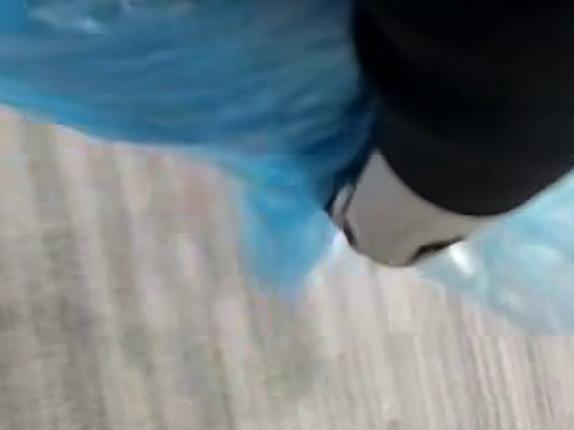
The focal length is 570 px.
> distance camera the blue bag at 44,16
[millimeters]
92 mm
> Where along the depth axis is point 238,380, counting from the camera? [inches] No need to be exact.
25 in
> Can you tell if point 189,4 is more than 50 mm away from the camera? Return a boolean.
true
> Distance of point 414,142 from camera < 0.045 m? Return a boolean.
false
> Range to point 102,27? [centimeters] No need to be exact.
9 cm
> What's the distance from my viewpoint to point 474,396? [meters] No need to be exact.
0.82 m
